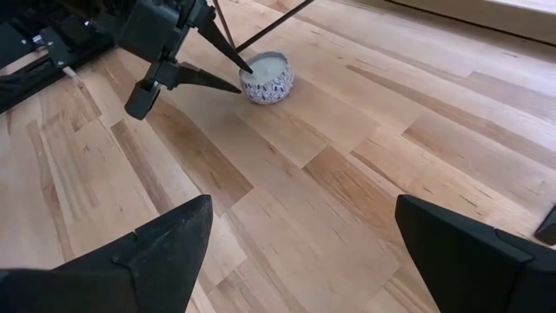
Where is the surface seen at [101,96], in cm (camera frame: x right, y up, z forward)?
(-28.4, 9.4, 43.5)

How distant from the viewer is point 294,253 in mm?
229

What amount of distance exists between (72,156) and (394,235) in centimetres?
39.8

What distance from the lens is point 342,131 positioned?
0.944 ft

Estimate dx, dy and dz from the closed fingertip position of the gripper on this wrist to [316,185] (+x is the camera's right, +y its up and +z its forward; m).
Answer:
(0.020, -0.007, 0.150)

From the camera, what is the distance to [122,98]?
418 millimetres

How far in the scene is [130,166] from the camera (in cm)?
33.1

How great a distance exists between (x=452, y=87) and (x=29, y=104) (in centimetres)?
63.4

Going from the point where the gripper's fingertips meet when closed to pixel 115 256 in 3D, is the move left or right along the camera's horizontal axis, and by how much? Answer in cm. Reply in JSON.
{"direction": "left", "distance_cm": 4.7}

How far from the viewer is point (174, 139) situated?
1.115 feet

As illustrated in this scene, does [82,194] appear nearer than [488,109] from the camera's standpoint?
No

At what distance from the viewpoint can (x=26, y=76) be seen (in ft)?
1.618

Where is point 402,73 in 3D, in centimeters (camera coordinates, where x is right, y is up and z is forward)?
(13.3, 9.4, 31.4)

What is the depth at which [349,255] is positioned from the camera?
0.218 m

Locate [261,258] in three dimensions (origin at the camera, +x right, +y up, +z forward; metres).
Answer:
(-0.018, -0.084, 0.232)

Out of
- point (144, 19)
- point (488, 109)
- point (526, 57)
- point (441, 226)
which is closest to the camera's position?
point (441, 226)

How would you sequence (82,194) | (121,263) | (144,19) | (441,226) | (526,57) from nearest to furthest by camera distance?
(121,263), (441,226), (144,19), (526,57), (82,194)

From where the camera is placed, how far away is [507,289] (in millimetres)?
62

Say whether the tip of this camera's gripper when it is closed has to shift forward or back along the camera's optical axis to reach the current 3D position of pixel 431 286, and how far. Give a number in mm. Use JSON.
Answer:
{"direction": "back", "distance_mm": 22}

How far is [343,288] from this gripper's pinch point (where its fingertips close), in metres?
0.128

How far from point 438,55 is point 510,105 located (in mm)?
96

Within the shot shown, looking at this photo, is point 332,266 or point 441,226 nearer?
point 441,226

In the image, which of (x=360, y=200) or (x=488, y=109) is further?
(x=488, y=109)

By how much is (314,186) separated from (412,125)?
113 millimetres

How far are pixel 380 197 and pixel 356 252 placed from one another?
0.168 feet

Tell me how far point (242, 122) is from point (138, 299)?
0.278 metres

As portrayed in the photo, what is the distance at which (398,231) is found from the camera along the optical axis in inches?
8.64
